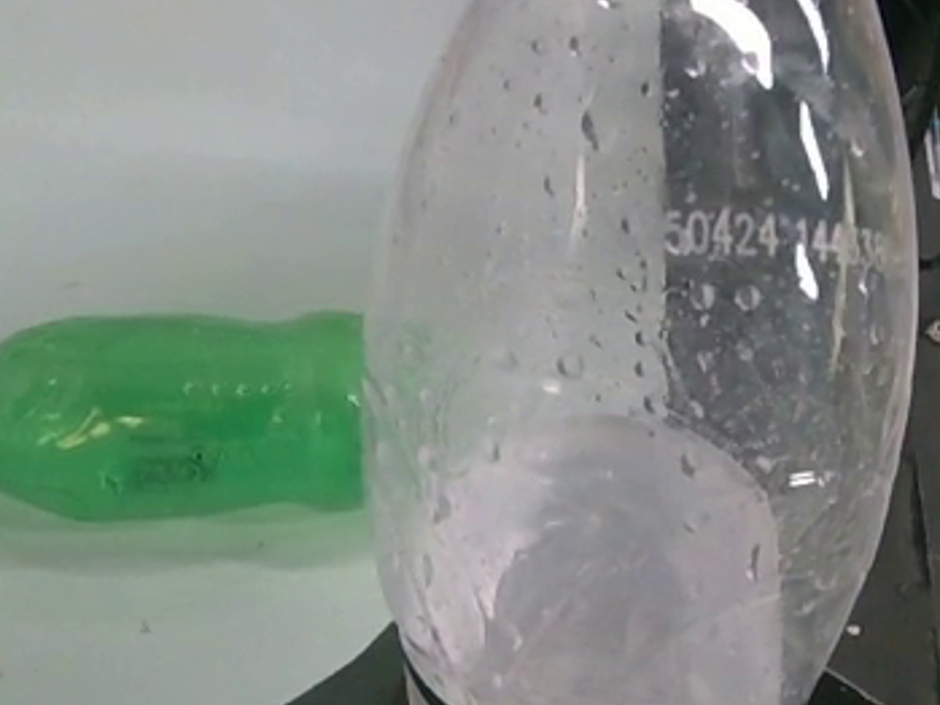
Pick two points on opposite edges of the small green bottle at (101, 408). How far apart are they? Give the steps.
Real span ~ 5.8 cm
Opposite edges: (99, 318), (104, 519)
Span in the image = sqrt((104 - 99)**2 + (519 - 318)**2) = 201 px
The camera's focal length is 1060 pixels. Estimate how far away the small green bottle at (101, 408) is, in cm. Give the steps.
Distance from the camera = focal length * real span / span in the image = 1060 * 5.8 / 201 = 30.6 cm
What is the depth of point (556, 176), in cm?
7.8
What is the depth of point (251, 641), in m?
0.320
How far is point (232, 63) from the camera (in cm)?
40.6
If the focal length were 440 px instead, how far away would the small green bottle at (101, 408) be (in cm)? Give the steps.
Distance from the camera = focal length * real span / span in the image = 440 * 5.8 / 201 = 12.7 cm
